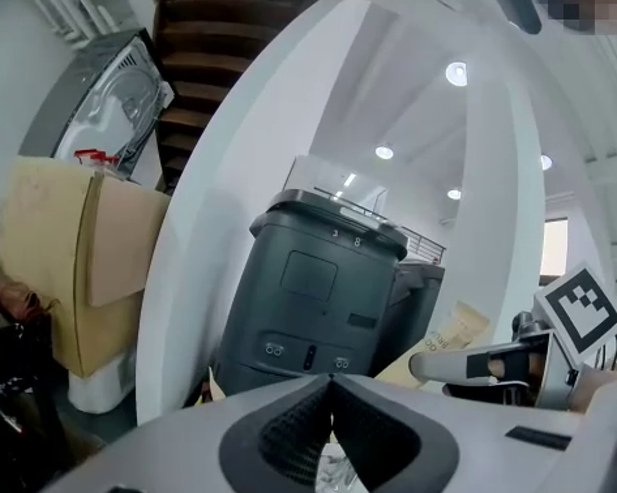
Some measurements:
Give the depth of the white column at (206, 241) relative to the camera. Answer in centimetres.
58.3cm

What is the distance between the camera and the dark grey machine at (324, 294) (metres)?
0.589m

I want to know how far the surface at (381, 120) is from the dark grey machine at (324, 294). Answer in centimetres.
565.6cm

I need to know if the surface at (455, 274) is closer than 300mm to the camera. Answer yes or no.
No

